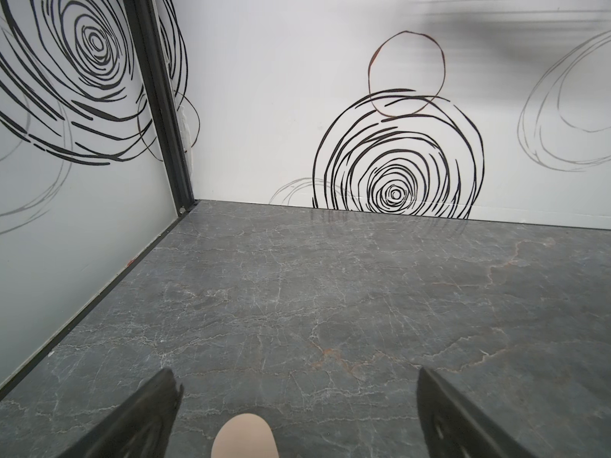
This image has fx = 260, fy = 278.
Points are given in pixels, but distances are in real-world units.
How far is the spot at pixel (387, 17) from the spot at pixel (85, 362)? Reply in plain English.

The estimated distance from the spot at pixel (85, 362) to the spot at pixel (387, 17) is 55.1 centimetres.

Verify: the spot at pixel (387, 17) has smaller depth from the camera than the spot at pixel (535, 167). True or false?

True

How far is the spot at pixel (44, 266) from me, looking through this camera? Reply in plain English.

In this image, the depth of the spot at pixel (44, 266) is roughly 28.4 centimetres.

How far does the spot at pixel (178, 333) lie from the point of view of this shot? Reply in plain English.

Seen from the camera, the spot at pixel (178, 333) lies at a depth of 25.4 centimetres.

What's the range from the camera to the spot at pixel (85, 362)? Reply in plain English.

From where the picture was taken, the spot at pixel (85, 362) is about 22.5 centimetres away.

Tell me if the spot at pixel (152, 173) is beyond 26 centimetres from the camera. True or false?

True

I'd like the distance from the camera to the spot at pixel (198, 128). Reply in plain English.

From the lens, the spot at pixel (198, 128) is about 50.0 centimetres away.

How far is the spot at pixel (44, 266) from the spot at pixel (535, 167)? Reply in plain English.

distance from the spot at pixel (44, 266) to the spot at pixel (535, 167) is roughly 74.1 centimetres

